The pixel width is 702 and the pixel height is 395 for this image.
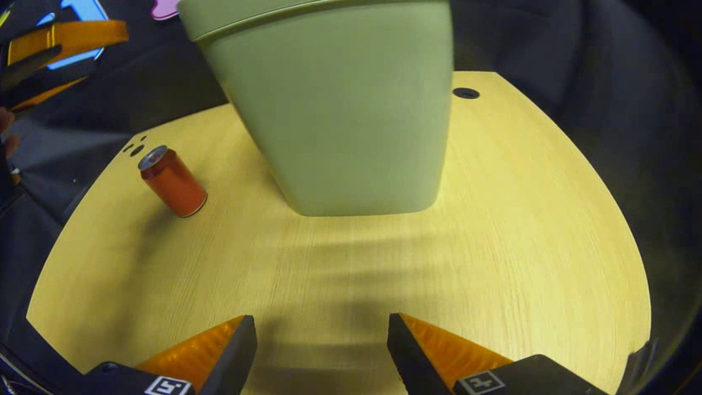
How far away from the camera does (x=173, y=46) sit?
15.81 inches

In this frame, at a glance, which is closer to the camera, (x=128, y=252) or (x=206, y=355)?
(x=206, y=355)

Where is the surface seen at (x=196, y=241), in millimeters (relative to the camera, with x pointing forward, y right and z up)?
(319, -207, -66)

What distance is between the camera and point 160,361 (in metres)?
0.071

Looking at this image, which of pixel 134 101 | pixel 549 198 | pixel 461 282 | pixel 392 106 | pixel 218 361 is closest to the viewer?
pixel 218 361

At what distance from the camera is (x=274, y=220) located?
32.2 centimetres

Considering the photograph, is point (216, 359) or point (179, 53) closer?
point (216, 359)

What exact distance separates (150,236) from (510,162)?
0.548m

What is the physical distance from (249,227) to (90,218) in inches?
18.93

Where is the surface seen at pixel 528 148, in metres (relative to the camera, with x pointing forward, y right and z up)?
(0.332, 0.265, 0.084)

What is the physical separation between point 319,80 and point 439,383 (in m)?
0.209

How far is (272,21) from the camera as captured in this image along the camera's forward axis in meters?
0.136

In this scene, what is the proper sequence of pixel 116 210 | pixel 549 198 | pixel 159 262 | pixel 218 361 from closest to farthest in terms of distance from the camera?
pixel 218 361 → pixel 549 198 → pixel 159 262 → pixel 116 210

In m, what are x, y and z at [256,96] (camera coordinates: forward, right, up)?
(0.190, -0.071, 0.091)

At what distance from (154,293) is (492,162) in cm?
49.1

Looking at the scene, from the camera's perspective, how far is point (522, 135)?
0.352 metres

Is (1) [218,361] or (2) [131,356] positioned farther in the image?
(2) [131,356]

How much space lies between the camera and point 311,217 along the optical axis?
1.037ft

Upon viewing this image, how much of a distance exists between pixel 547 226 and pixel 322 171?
10.22 inches

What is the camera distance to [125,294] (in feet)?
0.875

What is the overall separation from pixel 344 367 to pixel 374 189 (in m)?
0.193

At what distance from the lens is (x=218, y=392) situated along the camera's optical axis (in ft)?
0.213

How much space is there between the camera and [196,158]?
0.463m
